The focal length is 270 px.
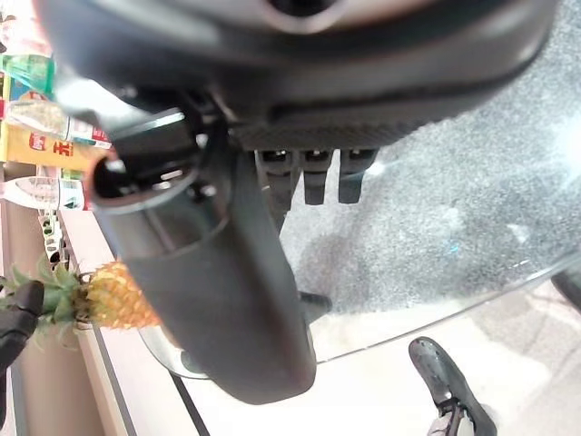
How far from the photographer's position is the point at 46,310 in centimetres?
26.2

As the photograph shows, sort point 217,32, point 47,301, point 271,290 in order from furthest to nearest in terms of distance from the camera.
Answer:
point 47,301, point 271,290, point 217,32

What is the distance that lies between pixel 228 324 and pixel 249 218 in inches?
1.07

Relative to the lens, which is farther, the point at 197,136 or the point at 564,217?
the point at 564,217

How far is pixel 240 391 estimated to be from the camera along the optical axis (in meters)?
0.085

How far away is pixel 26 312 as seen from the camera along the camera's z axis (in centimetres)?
23.0

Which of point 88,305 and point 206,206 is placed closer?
point 206,206

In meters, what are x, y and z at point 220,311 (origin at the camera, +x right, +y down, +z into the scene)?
(-0.016, 0.020, 0.063)

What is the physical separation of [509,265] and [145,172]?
50.4 centimetres

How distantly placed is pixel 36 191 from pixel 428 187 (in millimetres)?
650

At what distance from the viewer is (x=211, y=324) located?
2.59 inches

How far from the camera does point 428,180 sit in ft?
1.548

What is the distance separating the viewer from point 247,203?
0.196 ft

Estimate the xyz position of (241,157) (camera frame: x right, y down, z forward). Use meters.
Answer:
(-0.011, -0.015, 0.062)

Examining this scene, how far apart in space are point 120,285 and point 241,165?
0.280 m

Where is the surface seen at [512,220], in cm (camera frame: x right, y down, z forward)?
(32.8, -0.9, 40.2)

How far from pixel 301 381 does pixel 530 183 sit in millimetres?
466

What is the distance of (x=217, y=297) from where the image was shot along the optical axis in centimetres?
6.1

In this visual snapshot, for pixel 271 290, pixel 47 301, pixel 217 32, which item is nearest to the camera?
pixel 217 32

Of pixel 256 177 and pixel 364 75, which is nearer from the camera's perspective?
pixel 364 75

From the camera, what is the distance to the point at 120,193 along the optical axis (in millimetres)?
55

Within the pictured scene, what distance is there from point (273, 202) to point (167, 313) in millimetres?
86

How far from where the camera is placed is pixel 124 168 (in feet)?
0.185
